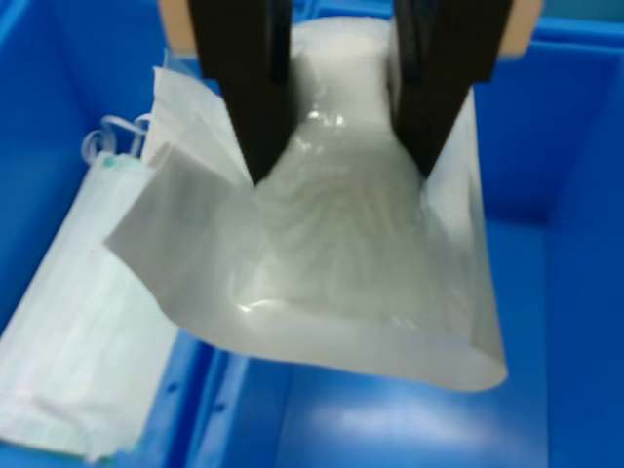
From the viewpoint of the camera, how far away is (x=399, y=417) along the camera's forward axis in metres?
0.31

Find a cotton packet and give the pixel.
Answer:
(341, 263)

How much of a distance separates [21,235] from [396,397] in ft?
0.71

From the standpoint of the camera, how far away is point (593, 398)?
0.26 m

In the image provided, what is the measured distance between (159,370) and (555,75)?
0.790 ft

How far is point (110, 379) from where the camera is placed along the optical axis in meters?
0.29

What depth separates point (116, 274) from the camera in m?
0.32

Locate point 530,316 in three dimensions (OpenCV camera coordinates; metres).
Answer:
(0.123, 0.048, 0.346)

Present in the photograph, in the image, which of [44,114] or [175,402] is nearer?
[175,402]

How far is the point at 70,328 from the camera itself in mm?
304

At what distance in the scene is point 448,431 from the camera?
302mm

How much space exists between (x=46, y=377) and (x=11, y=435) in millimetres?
29

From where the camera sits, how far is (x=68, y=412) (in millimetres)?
280

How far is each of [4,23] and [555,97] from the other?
0.28 metres

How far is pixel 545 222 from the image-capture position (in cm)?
37.5

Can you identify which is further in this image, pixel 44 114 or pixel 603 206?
pixel 44 114

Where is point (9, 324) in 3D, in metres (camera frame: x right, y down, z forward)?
(-0.156, 0.047, 0.312)

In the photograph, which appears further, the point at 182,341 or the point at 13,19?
the point at 13,19
